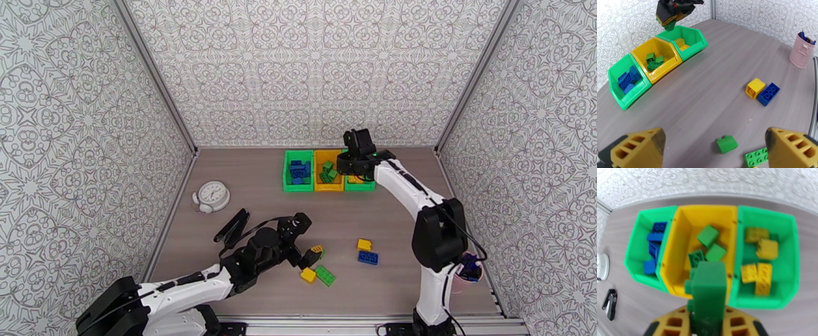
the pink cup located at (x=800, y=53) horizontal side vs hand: right
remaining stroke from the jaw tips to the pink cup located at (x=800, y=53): 27.0 cm
